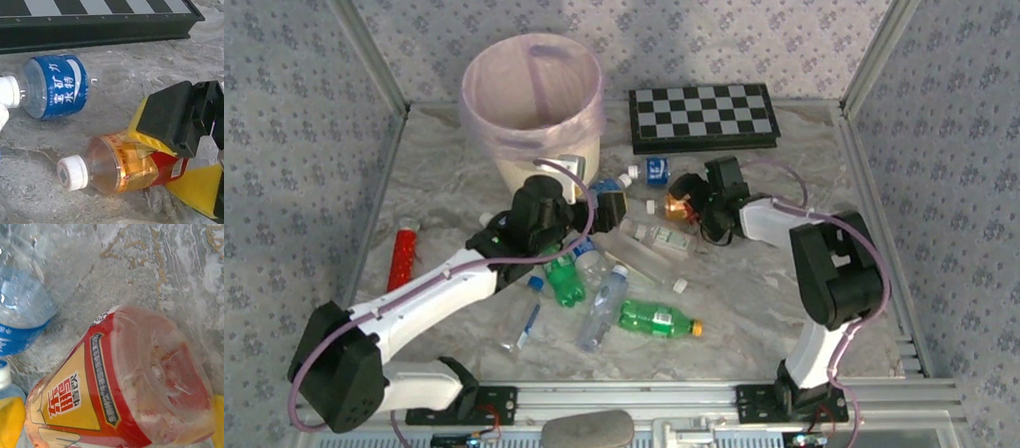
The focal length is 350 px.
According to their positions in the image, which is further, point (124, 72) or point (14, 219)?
point (124, 72)

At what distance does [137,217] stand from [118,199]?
0.026m

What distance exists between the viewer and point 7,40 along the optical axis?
38.5 centimetres

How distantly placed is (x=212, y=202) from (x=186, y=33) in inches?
12.87

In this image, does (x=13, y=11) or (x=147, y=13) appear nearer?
(x=13, y=11)

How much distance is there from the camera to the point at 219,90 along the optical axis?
0.956ft

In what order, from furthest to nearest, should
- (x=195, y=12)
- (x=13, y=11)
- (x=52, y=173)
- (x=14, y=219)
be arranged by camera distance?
(x=195, y=12) → (x=13, y=11) → (x=52, y=173) → (x=14, y=219)

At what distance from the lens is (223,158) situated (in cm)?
26.3

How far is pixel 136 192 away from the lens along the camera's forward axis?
367mm

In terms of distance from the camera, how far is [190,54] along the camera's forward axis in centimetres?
56.8

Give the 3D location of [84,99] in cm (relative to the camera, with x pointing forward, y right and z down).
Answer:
(35.0, -2.8, -1.2)

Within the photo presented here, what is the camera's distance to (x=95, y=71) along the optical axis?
1.470 feet

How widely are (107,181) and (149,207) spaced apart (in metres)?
0.074

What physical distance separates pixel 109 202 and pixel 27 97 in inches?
5.15

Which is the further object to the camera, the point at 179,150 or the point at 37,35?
the point at 37,35

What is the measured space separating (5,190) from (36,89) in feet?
0.317

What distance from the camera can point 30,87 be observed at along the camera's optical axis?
1.061 ft

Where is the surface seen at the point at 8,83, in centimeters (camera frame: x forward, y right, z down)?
(31.5, -9.6, -2.6)

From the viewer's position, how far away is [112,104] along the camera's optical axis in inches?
16.78

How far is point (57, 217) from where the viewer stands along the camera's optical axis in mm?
313

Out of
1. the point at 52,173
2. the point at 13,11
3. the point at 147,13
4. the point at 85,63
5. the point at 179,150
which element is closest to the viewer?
the point at 179,150

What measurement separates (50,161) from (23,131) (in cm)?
4.1

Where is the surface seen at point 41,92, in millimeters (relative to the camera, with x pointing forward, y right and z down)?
(321, -67, -18)
